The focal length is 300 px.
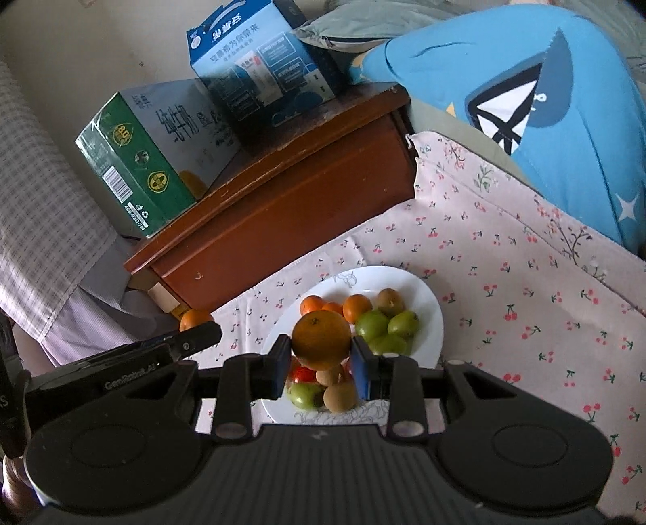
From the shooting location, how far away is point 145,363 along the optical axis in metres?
0.131

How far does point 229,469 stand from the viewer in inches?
1.73

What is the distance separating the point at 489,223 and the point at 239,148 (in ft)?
1.694

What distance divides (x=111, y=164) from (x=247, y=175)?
0.660ft

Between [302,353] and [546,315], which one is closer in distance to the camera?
[302,353]

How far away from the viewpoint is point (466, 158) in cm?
26.5

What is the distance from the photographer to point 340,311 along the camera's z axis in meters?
0.308

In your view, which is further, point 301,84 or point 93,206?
point 93,206

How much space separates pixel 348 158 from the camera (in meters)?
0.384

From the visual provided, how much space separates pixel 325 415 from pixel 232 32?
63.1 cm

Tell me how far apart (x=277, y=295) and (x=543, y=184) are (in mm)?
356

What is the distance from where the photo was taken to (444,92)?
9.19 inches

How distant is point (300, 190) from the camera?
399 mm

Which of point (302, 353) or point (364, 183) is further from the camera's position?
point (364, 183)

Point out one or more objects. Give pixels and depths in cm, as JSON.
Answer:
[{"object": "cherry-print cloth", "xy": [525, 307], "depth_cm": 22.0}, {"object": "plate", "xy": [428, 315], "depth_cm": 26.2}]

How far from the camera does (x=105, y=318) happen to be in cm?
53.1

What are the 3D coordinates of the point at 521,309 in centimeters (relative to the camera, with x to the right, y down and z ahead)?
(17.8, 3.4, 22.0)

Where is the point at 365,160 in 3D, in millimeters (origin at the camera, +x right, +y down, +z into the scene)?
(64, -152, 389)
